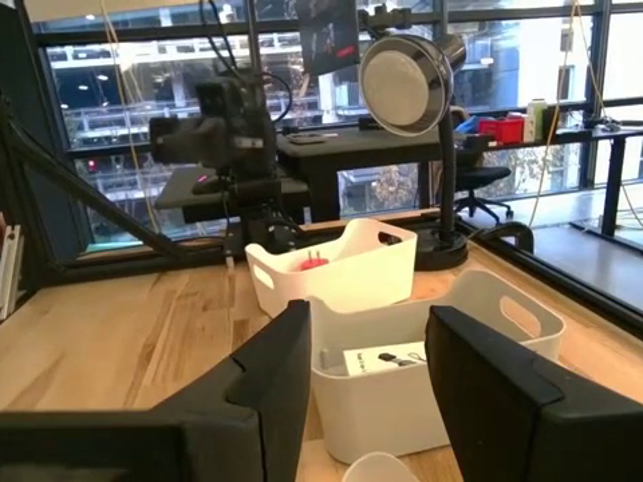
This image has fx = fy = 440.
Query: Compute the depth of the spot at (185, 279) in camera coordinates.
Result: About 27.9 in.
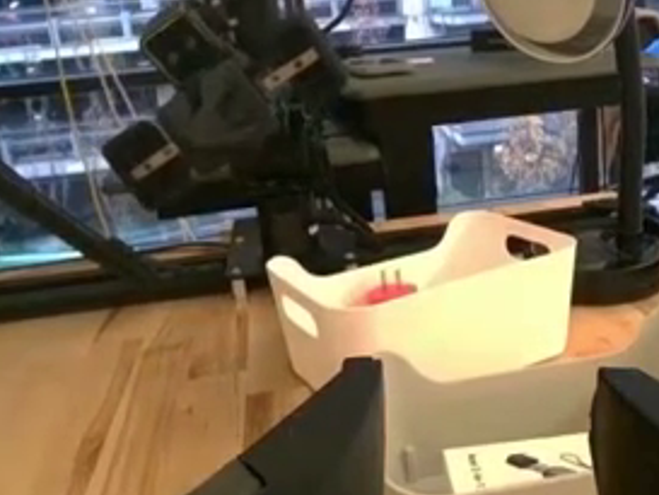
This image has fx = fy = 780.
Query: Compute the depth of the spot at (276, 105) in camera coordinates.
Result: About 23.1 in.
